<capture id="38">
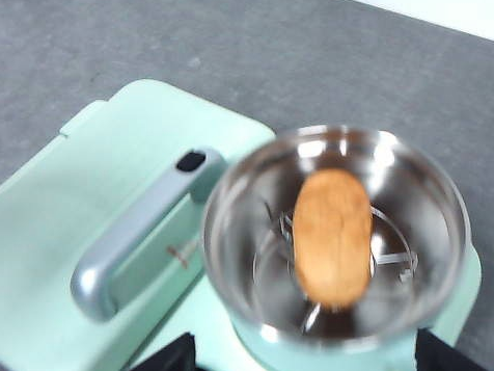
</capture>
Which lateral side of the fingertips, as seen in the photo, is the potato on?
right
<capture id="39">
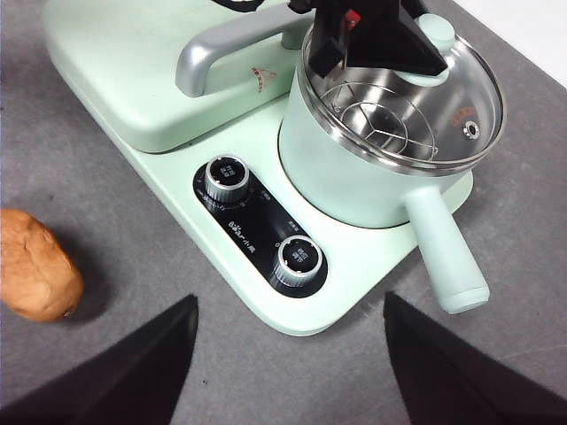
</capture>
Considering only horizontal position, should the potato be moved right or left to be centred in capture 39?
right
